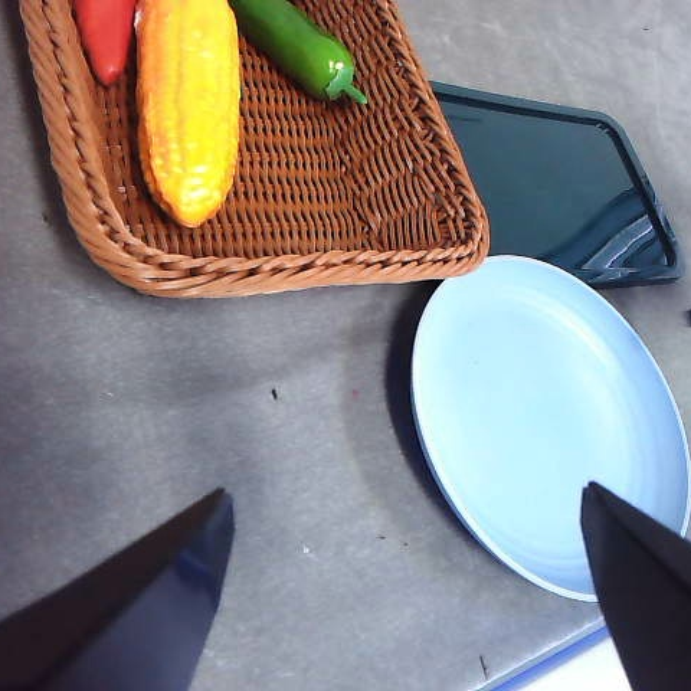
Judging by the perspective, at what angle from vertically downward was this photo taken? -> approximately 36 deg
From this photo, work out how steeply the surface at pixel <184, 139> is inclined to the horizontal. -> approximately 21 deg
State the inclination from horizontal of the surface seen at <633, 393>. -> approximately 36 deg
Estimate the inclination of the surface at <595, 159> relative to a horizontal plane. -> approximately 0 deg
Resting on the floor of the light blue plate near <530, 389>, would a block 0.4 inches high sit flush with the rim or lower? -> yes
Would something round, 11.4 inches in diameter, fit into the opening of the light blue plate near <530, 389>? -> no
